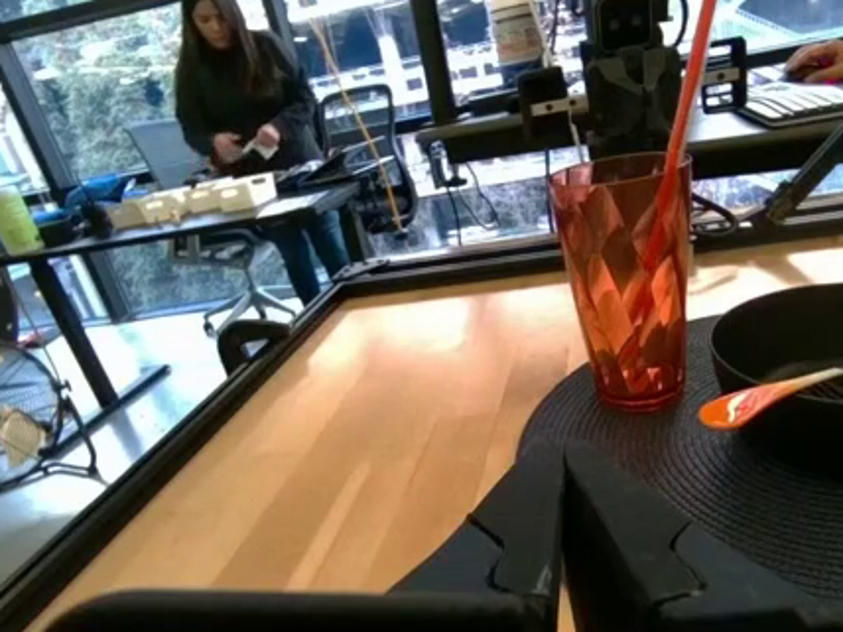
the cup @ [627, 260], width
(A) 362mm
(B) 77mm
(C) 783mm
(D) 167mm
B

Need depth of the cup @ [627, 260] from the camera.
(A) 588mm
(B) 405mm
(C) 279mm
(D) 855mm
B

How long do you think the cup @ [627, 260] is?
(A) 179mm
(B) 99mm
A

